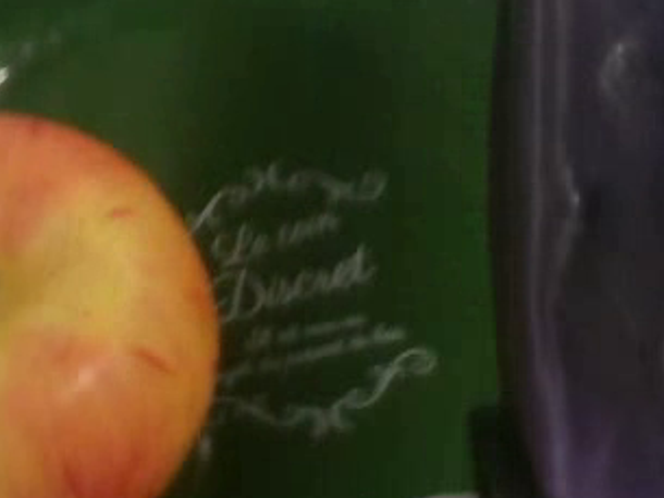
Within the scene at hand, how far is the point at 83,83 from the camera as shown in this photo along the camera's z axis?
30.8 centimetres

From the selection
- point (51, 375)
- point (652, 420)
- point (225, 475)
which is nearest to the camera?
point (652, 420)

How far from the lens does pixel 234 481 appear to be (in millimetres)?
284

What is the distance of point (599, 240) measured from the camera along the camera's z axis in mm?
165

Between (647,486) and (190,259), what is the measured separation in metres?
0.109

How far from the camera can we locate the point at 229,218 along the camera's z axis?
0.303 m

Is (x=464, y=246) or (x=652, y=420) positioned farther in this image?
(x=464, y=246)

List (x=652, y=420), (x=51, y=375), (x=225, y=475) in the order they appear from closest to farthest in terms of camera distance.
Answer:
(x=652, y=420)
(x=51, y=375)
(x=225, y=475)

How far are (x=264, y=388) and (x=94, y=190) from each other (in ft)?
0.259

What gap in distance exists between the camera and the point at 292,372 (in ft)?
0.965

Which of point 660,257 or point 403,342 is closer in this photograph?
point 660,257

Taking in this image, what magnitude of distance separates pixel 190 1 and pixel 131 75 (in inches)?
0.93

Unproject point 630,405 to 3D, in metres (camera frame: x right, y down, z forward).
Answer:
(0.036, 0.019, 0.159)

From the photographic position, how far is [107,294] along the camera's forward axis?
22.4 cm

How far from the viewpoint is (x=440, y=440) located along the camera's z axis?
29.3cm

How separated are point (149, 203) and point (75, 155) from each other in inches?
0.60

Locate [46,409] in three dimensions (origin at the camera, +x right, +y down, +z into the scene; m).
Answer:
(-0.046, 0.026, 0.216)

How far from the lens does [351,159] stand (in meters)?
0.312

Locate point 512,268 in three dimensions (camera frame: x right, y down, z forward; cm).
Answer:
(2.3, 0.2, 16.6)

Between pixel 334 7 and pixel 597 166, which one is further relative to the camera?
pixel 334 7

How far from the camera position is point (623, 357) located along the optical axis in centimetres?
16.1

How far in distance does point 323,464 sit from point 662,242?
139mm
